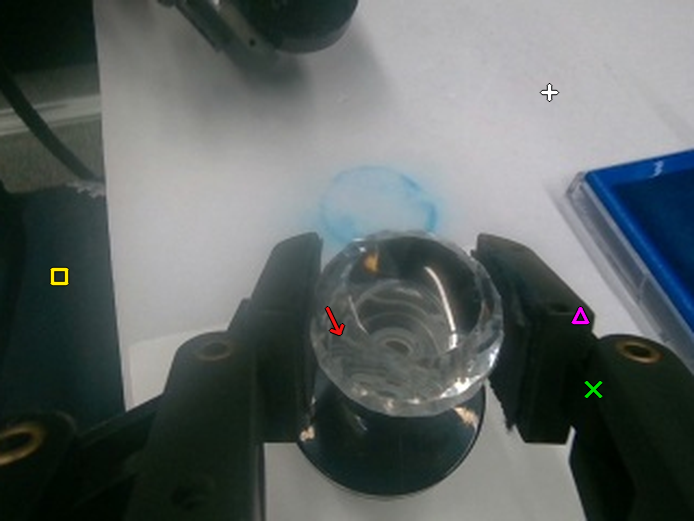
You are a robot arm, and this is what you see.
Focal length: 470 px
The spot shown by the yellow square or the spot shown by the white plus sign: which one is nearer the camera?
the spot shown by the yellow square

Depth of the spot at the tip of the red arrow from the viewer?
~8.3 cm

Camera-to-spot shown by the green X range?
~6.9 cm

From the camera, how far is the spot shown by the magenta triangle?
~7.3 cm

